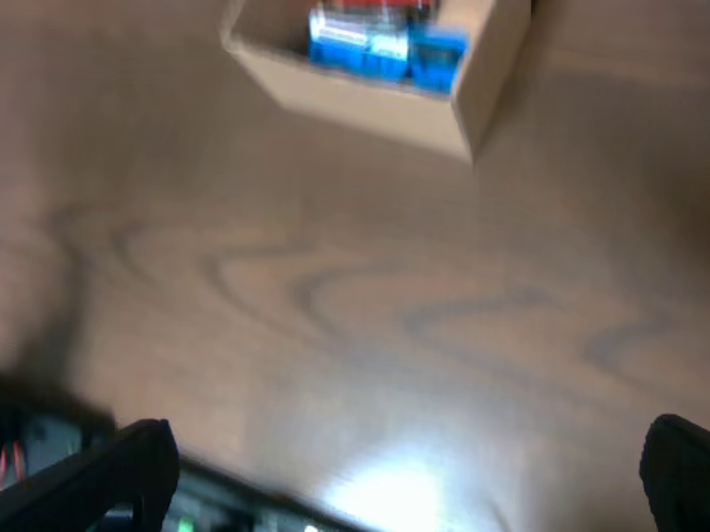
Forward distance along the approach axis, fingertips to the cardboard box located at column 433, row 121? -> About 0.287 meters along the axis.
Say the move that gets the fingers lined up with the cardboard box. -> Jog 0.019 meters right and 0.024 meters up.
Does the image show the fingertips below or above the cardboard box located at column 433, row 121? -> In the image, the fingertips are below the cardboard box located at column 433, row 121.
